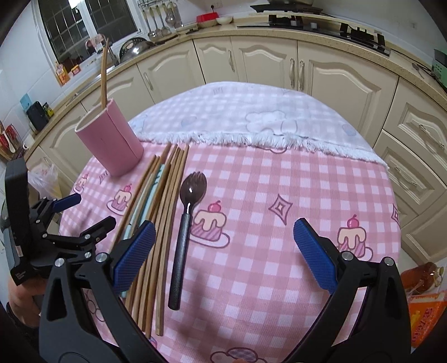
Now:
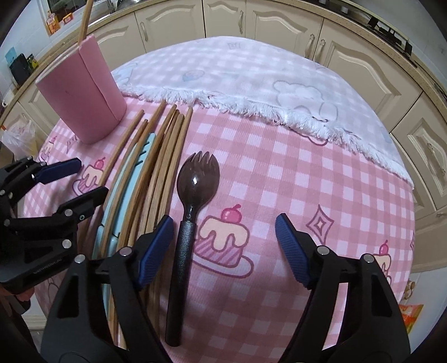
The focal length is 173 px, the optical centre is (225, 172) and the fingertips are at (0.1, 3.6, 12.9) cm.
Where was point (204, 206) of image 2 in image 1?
[197, 204]
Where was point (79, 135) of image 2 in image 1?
[111, 170]
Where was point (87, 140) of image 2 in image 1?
[117, 173]
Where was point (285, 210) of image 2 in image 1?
[252, 200]
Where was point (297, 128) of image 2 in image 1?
[260, 145]
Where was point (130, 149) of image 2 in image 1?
[148, 176]
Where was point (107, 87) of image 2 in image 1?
[128, 135]
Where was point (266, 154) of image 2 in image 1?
[238, 166]
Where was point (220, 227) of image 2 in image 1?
[207, 216]
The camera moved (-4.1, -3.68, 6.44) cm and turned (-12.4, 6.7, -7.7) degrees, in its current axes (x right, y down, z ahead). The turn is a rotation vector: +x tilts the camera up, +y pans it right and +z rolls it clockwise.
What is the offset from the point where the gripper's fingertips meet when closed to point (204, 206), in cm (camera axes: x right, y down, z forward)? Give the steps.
In image 1: (197, 204)
Lens distortion: small
Without the rotation = (197, 204) rotated by (12.4, -6.7, 7.7) degrees = (175, 161)
Parallax in y = 161 - 206 = -45 px
Pixels from centre = 161 - 172 = -11 px
Depth = (focal length · move down - pixels from centre · move ahead) / parallax = (173 · (-3.68) - (-11) · 6.44) / (-45) = (-636.64 - (-70.84)) / (-45) = -565.8 / (-45) = 12.6 cm
Right of the camera = (x - centre x) · depth / focal length = (204 - 225) · 12.6 / 173 = -1.5 cm
Down from the camera = (y - centre y) · depth / focal length = (206 - 172) · 12.6 / 173 = 2.5 cm
From the fingertips = (right, down, depth) - fingertips = (-1.5, 2.5, 12.6) - (0.1, 3.6, 12.9) = (-1.6, -1.1, -0.3) cm
Between the fingers? maybe
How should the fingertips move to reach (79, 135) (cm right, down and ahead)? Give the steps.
In image 1: (111, 170)
Lens distortion: too large to triangulate
Estimated depth ≈ 14.6 cm
Right of the camera ≈ -17.2 cm
Down from the camera ≈ -4.3 cm
From the fingertips = (right, down, depth) - fingertips = (-17.2, -4.3, 14.6) - (0.1, 3.6, 12.9) = (-17.3, -7.9, 1.7) cm
Between the fingers? no
